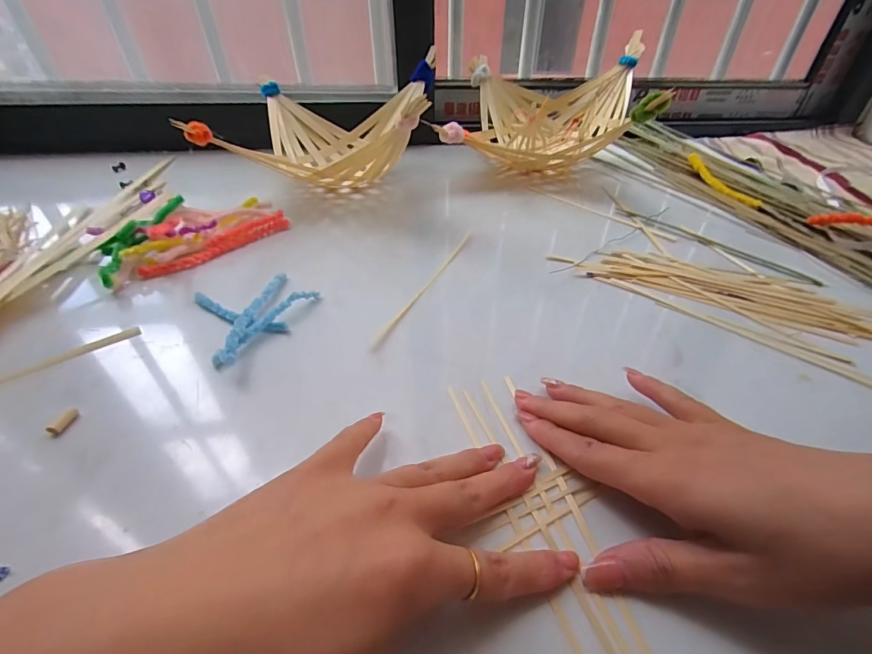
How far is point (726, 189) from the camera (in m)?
0.46
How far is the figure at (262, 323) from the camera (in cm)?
28.4
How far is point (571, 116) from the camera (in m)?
0.44
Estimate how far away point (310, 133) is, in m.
0.38
